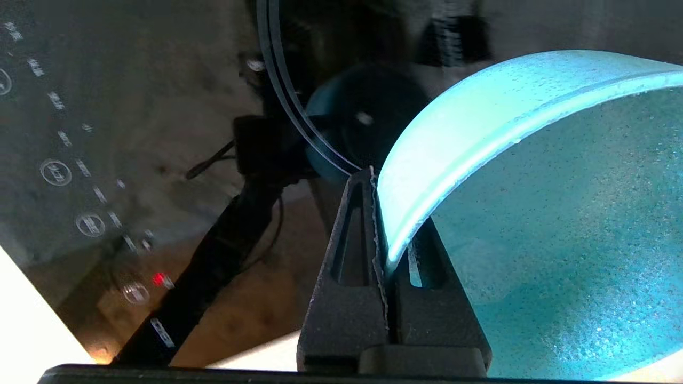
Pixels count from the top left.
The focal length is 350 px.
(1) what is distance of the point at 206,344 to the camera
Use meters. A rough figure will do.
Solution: 0.22 m
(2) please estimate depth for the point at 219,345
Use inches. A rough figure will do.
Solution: 9 in
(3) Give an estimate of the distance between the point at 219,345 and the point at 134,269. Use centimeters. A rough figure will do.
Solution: 7 cm
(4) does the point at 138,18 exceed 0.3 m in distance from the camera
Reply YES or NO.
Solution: NO
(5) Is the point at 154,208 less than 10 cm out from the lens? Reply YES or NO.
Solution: NO
